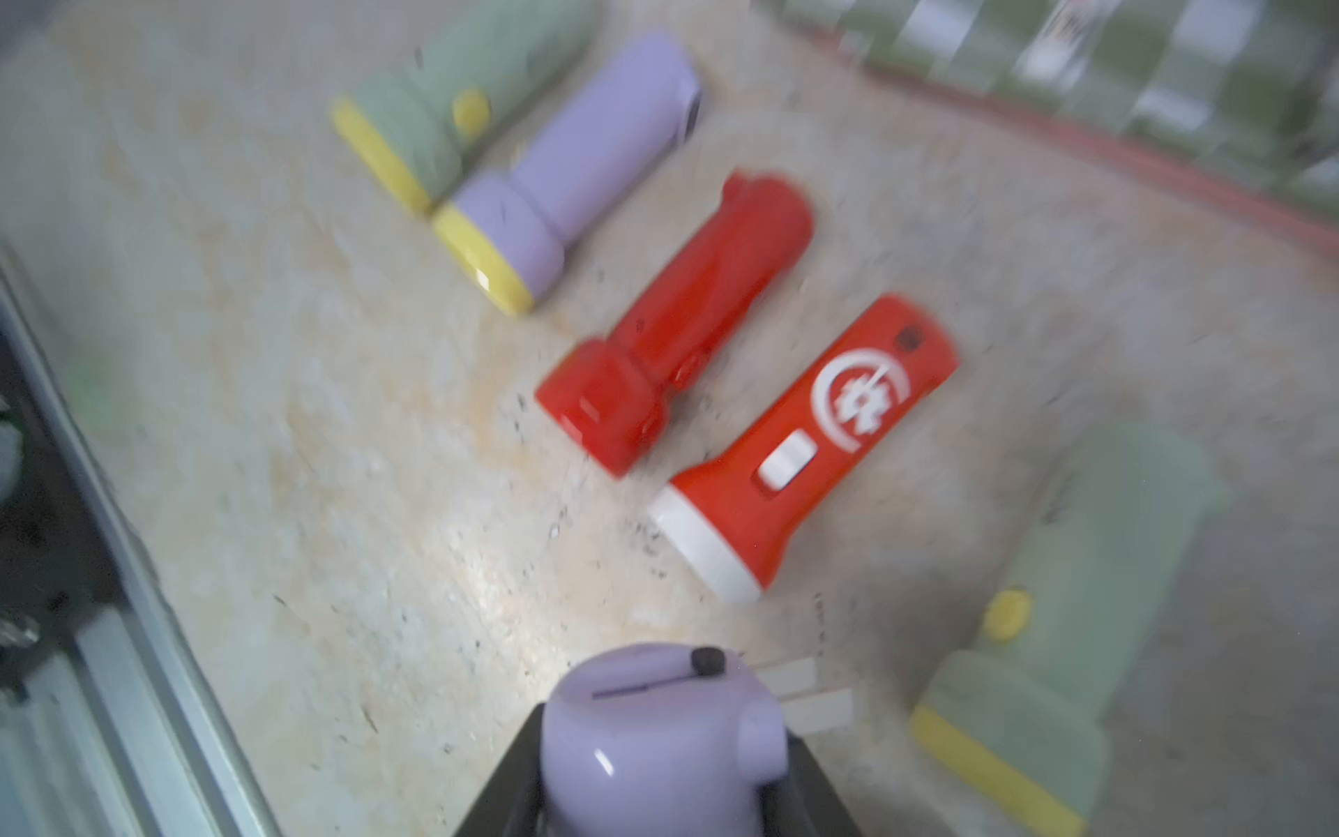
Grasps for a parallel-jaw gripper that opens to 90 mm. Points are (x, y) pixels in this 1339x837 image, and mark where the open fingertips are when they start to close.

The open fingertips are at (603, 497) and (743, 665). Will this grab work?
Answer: No

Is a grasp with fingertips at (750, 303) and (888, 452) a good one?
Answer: No

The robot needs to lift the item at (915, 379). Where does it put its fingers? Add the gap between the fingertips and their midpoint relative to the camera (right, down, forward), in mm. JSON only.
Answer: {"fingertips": [[748, 389], [858, 503]], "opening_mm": 56, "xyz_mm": [52, 0, 175]}

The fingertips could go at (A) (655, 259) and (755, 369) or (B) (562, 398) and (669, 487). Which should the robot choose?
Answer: A

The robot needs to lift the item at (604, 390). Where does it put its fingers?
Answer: [[638, 289], [742, 377]]

